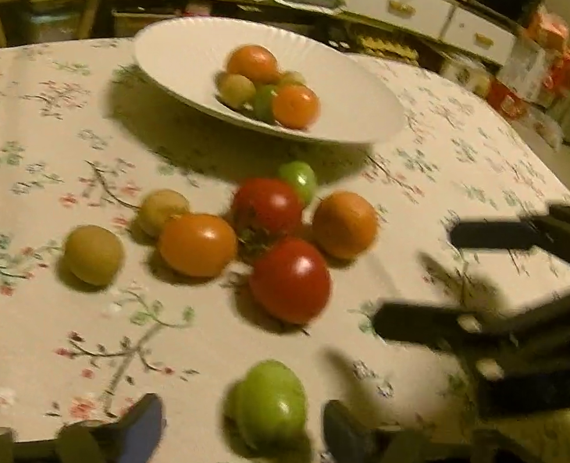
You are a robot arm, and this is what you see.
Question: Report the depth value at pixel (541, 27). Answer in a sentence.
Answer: From the viewpoint of this photo, pixel (541, 27) is 1519 millimeters away.

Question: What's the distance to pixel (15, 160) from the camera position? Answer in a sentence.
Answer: The estimated depth of pixel (15, 160) from the camera is 222 millimeters.

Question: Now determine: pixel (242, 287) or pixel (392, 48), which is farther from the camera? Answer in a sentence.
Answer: Out of pixel (242, 287) and pixel (392, 48), the one further from the camera is pixel (392, 48).

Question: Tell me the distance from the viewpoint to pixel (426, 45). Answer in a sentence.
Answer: The estimated depth of pixel (426, 45) from the camera is 1575 millimeters.

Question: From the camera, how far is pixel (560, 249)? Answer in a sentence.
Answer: As far as I can tell, pixel (560, 249) is 192 millimeters from the camera.

